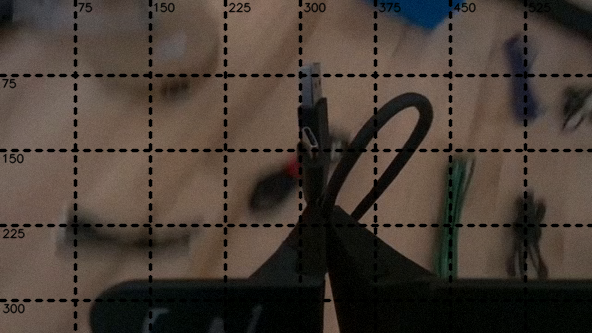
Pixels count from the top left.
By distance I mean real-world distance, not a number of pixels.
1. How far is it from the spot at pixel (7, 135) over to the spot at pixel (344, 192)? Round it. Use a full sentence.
In the real scene, the spot at pixel (7, 135) and the spot at pixel (344, 192) are separated by 0.33 meters, point to point.
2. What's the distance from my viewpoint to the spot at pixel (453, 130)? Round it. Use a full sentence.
The spot at pixel (453, 130) is at a depth of 0.40 meters.
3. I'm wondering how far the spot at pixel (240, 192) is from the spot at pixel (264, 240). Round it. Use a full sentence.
Measured in 3D, the distance from the spot at pixel (264, 240) to the spot at pixel (240, 192) is 0.05 meters.
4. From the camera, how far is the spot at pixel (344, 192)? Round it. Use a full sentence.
The z-distance from the camera to the spot at pixel (344, 192) is 0.33 meters.
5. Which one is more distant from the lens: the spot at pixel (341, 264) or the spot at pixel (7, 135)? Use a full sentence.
Of the spot at pixel (341, 264) and the spot at pixel (7, 135), the one sitting further away is the spot at pixel (7, 135).
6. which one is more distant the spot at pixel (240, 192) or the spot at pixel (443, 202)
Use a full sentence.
Of the two, the spot at pixel (240, 192) and the spot at pixel (443, 202), the farther is the spot at pixel (443, 202).
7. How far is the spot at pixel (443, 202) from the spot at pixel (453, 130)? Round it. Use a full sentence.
The direct distance between the spot at pixel (443, 202) and the spot at pixel (453, 130) works out to 0.11 meters.
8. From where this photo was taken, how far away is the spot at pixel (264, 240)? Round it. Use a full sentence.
The spot at pixel (264, 240) appears at a camera distance of 0.29 meters.
